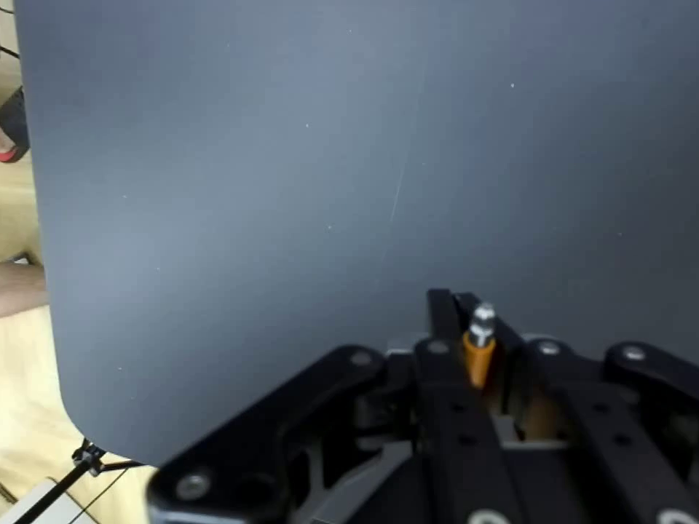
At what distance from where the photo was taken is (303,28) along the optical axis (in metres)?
0.33

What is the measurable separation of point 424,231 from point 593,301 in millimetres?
117

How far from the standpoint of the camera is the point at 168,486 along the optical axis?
83 mm

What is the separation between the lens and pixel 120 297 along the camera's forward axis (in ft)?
1.47

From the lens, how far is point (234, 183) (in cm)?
38.2

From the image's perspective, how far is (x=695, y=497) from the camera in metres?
0.07

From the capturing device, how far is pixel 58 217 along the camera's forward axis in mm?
438

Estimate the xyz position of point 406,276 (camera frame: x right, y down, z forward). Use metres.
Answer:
(0.040, 0.010, 0.369)

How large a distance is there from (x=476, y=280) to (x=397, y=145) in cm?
10.4

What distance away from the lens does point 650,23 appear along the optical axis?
0.920 feet

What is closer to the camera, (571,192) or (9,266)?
(571,192)

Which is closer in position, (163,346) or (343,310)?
(343,310)

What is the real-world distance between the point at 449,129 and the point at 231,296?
20.7 cm

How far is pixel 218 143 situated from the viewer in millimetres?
375

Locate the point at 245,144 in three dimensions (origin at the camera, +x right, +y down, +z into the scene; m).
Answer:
(-0.071, -0.081, 0.369)

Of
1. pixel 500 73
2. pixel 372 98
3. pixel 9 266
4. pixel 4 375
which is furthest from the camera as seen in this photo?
pixel 4 375

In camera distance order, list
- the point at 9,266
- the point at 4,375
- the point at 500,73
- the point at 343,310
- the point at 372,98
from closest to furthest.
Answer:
the point at 500,73 → the point at 372,98 → the point at 343,310 → the point at 9,266 → the point at 4,375

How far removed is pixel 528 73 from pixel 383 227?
0.425 ft

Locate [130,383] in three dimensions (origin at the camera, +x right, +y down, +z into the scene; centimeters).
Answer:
(-19.4, 10.9, 47.9)

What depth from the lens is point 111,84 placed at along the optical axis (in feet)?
1.26

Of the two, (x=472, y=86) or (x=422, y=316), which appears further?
(x=422, y=316)

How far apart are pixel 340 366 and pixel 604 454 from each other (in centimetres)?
5.5

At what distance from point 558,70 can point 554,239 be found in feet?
0.33
